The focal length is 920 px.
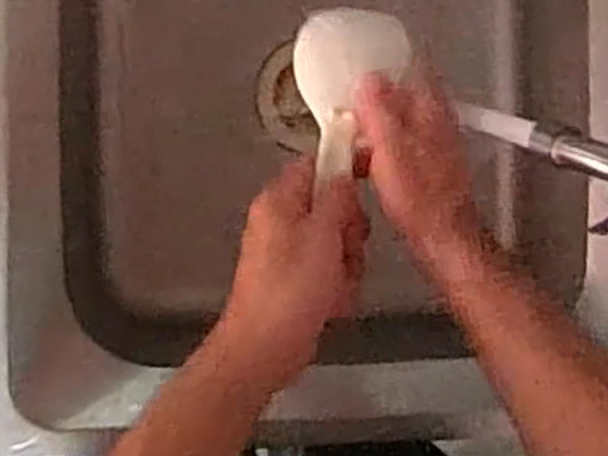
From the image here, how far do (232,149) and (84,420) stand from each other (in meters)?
0.29

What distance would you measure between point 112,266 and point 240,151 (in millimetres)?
157

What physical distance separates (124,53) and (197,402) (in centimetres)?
42.4

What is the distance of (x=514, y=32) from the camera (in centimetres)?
84.0

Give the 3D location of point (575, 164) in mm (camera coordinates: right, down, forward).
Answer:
(135, -32, 454)

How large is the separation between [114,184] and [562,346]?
17.98 inches

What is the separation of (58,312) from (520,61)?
0.46 meters

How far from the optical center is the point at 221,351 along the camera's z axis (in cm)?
48.4

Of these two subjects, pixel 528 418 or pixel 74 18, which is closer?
pixel 528 418

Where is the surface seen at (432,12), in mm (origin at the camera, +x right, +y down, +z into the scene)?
(121, -204, 851)

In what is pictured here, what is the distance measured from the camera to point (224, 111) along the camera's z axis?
0.85m

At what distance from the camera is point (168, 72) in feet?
2.72

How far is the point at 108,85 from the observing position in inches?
31.66

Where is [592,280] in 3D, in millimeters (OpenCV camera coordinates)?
(229, 41, 733)

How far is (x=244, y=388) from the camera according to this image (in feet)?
1.61

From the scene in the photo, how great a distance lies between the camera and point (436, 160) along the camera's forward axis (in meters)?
0.52

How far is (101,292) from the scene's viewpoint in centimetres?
80.2

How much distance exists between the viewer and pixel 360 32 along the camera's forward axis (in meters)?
0.57

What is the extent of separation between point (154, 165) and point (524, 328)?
43.7 centimetres
